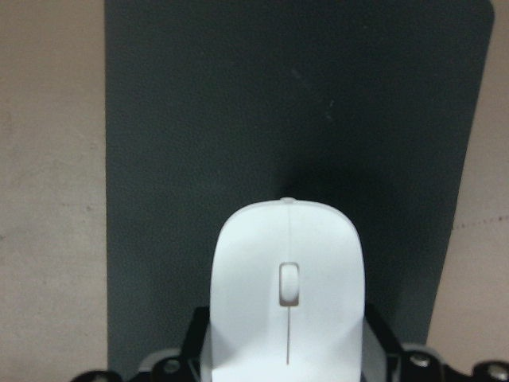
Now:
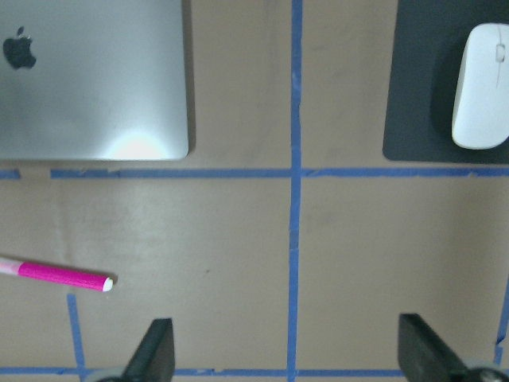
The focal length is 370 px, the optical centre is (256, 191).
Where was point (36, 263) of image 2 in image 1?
out of view
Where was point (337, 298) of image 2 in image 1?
out of view
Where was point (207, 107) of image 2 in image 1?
out of view
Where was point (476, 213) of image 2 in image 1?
out of view
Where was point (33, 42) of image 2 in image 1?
out of view
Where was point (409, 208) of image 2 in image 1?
out of view
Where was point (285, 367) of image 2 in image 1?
out of view
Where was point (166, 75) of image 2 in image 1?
out of view
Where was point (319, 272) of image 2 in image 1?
out of view
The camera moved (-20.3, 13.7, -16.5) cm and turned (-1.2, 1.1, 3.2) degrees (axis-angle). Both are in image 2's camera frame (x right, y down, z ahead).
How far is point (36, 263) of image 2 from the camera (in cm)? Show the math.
In image 1: out of view, so can't triangulate
Depth by eye ≈ 40.1 cm
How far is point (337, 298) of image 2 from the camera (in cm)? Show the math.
In image 1: out of view, so can't triangulate
Depth by eye ≈ 40.7 cm
